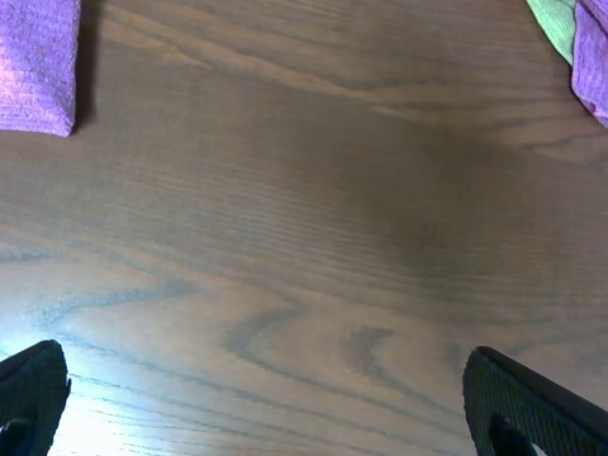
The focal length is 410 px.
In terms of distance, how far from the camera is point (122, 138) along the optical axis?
31.0 centimetres

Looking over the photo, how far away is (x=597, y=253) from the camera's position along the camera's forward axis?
1.258 feet

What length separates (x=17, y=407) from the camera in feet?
0.24

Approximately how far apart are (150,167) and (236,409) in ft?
0.64

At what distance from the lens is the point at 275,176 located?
1.089 feet

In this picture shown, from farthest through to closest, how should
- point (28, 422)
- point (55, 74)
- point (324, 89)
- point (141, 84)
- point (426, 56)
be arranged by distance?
point (426, 56)
point (324, 89)
point (141, 84)
point (55, 74)
point (28, 422)

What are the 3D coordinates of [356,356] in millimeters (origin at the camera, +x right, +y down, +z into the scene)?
(40, 99, 324)

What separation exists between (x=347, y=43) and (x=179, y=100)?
0.512ft

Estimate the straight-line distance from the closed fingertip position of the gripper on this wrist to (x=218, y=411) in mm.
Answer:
230

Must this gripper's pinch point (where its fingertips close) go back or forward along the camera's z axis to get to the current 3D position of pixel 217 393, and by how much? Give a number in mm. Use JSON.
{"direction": "forward", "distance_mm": 203}

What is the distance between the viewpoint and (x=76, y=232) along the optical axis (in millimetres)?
292

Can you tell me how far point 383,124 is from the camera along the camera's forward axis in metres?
0.36

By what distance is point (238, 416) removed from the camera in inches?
11.73

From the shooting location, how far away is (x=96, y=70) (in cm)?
31.4

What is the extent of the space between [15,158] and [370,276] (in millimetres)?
290

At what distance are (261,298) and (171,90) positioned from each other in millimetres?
182

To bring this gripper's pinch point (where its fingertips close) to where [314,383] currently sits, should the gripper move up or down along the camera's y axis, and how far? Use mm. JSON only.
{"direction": "down", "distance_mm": 83}

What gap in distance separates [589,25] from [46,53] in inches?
18.51

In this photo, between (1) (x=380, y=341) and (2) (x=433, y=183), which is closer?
(1) (x=380, y=341)

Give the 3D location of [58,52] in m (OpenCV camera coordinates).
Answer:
(-0.188, -0.135, 0.295)

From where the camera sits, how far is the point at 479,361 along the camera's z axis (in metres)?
0.09

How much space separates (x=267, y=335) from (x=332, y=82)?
0.22m

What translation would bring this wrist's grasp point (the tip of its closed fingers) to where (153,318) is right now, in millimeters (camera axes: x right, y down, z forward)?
(-101, 33, 201)

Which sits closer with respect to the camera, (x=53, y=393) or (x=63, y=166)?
(x=53, y=393)

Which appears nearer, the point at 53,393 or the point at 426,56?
the point at 53,393

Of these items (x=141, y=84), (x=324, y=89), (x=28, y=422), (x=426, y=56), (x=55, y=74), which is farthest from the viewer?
(x=426, y=56)

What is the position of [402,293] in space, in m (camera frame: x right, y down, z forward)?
(0.078, 0.052, 0.340)
